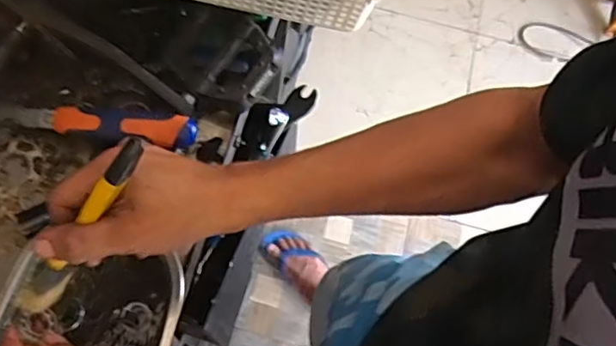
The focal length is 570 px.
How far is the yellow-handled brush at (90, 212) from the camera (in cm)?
38.8
